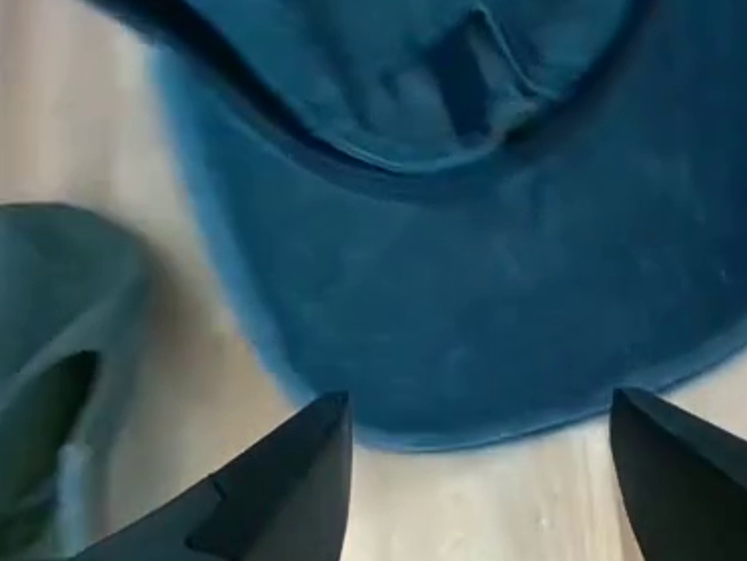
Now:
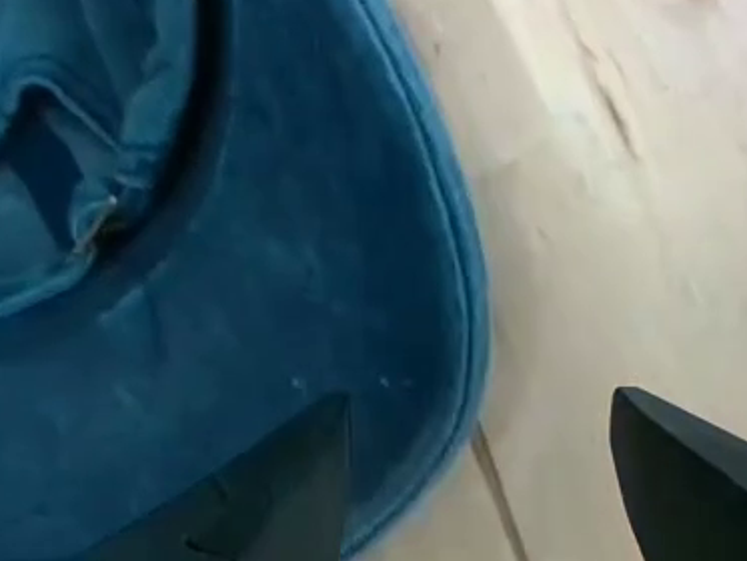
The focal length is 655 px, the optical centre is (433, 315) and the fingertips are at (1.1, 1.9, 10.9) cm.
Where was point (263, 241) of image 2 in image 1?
[644, 154]
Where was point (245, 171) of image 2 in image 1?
[641, 99]
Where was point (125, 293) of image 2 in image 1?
[517, 173]
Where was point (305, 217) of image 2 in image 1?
[687, 141]
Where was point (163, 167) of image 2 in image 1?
[576, 86]
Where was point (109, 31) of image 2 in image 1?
out of view
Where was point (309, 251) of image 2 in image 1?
[683, 168]
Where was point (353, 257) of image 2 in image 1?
[722, 179]
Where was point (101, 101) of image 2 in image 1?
[509, 27]
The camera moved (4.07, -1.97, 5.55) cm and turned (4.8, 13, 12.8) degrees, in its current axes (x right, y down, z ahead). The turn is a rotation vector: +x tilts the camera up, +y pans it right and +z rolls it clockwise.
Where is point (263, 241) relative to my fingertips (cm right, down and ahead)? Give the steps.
Match in image 1: (644, 154)
Lens distortion: small
Without the rotation = (644, 154) rotated by (-4.8, -13, -12.8) degrees = (455, 192)
Disparity in x = 455 - 263 = 192 px
Pixels from centre = 455 - 433 = 22 px
Depth = (focal length * move right - pixels from centre * move ahead) / disparity = (655 * 4.07 - 22 * 5.55) / 192 = (2665.85 - 122.1) / 192 = 2543.75 / 192 = 13.2 cm
Right of the camera = (x - centre x) * depth / focal length = (263 - 433) * 13.2 / 655 = -3.4 cm
Down from the camera = (y - centre y) * depth / focal length = (241 - 315) * 13.2 / 655 = -1.5 cm
From the fingertips = (right, down, depth) - fingertips = (-3.4, -1.5, 13.2) - (1.1, 1.9, 10.9) = (-4.5, -3.4, 2.3) cm
Between the fingers? no
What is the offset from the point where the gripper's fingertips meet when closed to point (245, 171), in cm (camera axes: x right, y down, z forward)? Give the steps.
Match in image 1: (641, 99)
Lens distortion: small
Without the rotation = (641, 99) rotated by (-4.8, -13, -12.8) degrees = (441, 143)
Disparity in x = 441 - 245 = 196 px
Pixels from centre = 441 - 433 = 8 px
Depth = (focal length * move right - pixels from centre * move ahead) / disparity = (655 * 4.07 - 8 * 5.55) / 196 = (2665.85 - 44.4) / 196 = 2621.45 / 196 = 13.4 cm
Right of the camera = (x - centre x) * depth / focal length = (245 - 433) * 13.4 / 655 = -3.8 cm
Down from the camera = (y - centre y) * depth / focal length = (171 - 315) * 13.4 / 655 = -2.9 cm
From the fingertips = (right, down, depth) - fingertips = (-3.8, -2.9, 13.4) - (1.1, 1.9, 10.9) = (-4.9, -4.8, 2.5) cm
Between the fingers? no
